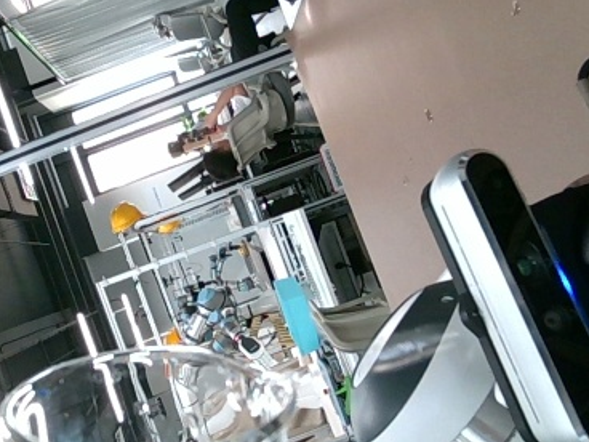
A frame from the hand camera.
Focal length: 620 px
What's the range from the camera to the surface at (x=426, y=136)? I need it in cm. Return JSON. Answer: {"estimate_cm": 84.6}
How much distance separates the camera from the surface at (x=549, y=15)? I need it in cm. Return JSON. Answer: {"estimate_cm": 50.8}
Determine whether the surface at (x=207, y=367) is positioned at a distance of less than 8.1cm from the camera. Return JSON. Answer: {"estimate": false}
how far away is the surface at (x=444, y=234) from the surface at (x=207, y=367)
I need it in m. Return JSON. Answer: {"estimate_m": 0.124}
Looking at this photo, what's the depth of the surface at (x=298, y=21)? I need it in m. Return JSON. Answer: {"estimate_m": 1.253}
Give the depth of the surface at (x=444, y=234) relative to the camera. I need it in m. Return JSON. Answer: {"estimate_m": 0.236}
